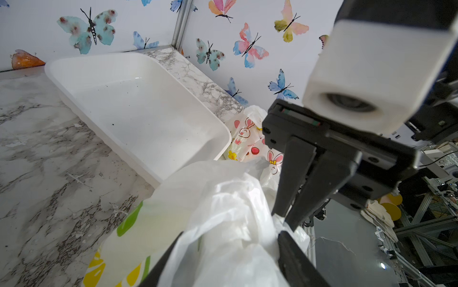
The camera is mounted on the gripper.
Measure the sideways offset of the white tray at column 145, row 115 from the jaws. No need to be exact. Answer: 0.23 m left
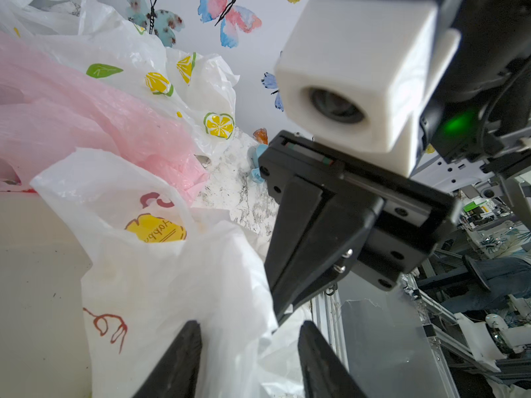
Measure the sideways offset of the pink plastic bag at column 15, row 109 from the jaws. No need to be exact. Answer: 0.17 m left
